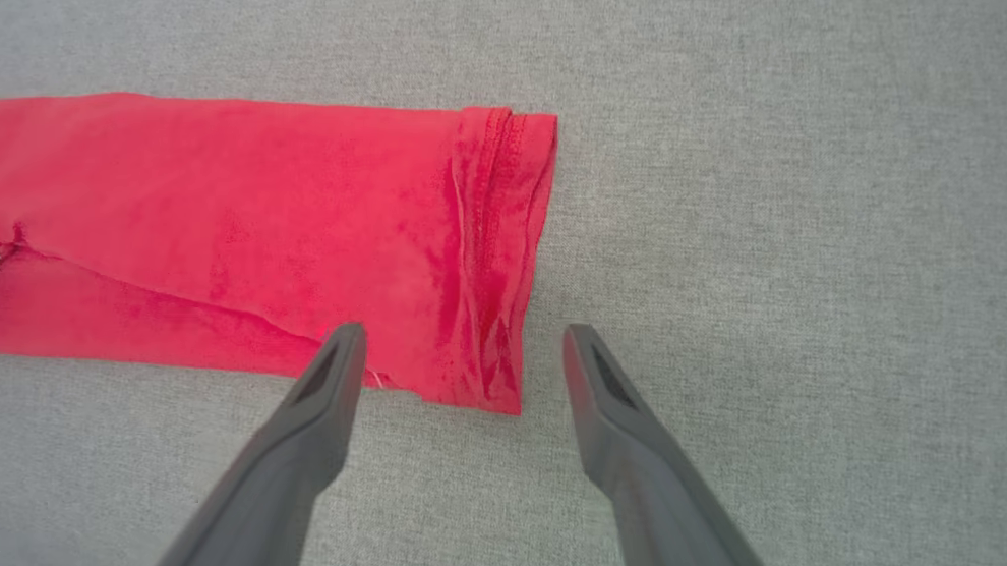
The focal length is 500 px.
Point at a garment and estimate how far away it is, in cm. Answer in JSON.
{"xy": [121, 226], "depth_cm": 23.3}
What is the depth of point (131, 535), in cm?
23.3
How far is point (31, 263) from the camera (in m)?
0.264
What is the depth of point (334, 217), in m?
0.202
